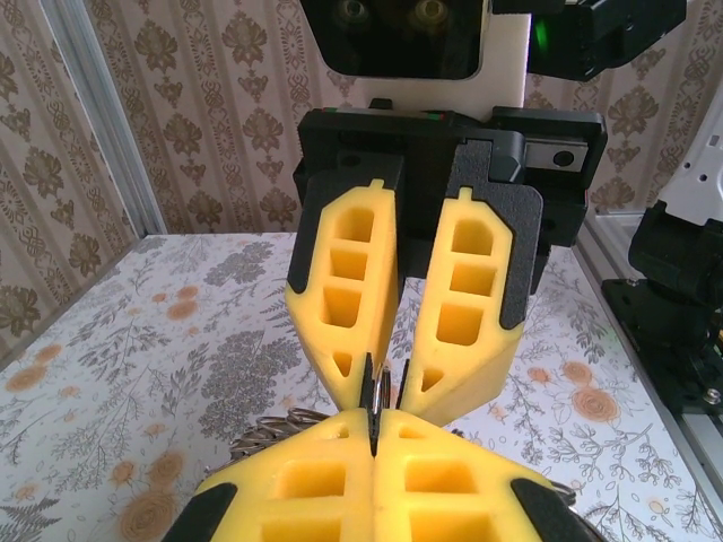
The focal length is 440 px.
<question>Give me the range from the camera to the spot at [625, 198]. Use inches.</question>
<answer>Approx. 27.7 inches.</answer>
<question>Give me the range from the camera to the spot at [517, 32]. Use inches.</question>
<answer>Approx. 4.4 inches.</answer>
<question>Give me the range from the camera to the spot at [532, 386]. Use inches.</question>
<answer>Approx. 17.0 inches.</answer>
